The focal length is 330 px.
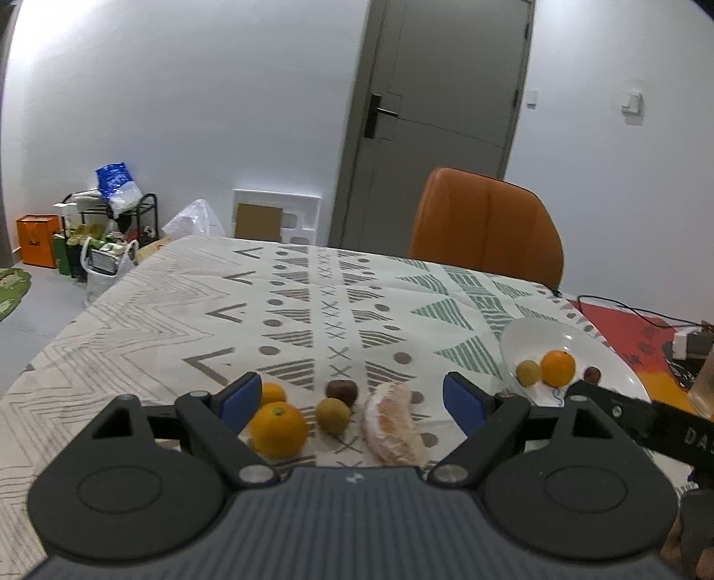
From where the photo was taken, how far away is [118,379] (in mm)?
218

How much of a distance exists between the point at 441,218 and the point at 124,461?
74.8 centimetres

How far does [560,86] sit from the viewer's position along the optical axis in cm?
107.1

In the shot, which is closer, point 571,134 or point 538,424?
point 538,424

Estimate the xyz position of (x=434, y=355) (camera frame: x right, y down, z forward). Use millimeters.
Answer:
(81, 57, 324)

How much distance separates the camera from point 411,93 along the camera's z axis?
1410 millimetres

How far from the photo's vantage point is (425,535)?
0.141 ft

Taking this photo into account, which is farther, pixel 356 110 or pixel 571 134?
pixel 356 110

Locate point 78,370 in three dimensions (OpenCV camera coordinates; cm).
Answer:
(-24.1, 6.3, 21.0)

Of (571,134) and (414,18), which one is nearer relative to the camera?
(571,134)

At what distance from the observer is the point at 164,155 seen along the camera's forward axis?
145.4 cm

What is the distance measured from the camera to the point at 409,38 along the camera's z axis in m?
1.261

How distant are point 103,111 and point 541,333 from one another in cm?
218.2

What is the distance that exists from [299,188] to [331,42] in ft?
2.587

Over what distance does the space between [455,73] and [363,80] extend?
482 millimetres

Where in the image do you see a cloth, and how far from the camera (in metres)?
(297, 395), 0.256 metres

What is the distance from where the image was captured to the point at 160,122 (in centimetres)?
136.0

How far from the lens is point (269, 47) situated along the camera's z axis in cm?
124.4
